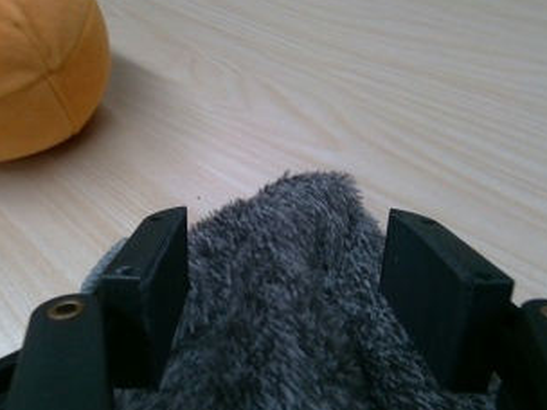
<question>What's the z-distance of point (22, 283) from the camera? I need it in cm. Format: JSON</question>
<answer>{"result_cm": 15.2}</answer>
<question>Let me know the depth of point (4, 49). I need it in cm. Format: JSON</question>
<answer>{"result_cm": 14.7}</answer>
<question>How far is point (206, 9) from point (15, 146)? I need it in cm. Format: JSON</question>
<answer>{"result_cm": 18.1}</answer>
